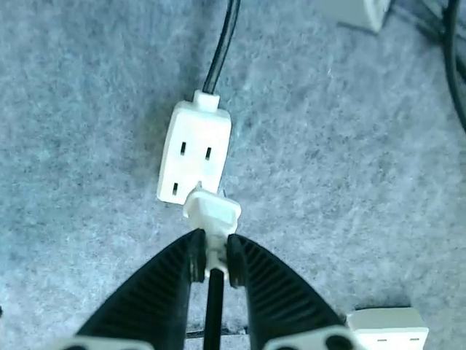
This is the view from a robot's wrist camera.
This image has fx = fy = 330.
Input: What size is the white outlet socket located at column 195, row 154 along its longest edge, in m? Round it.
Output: about 0.05 m
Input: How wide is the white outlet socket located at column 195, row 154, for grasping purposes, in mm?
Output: about 29 mm
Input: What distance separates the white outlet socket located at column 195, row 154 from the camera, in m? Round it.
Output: about 0.16 m
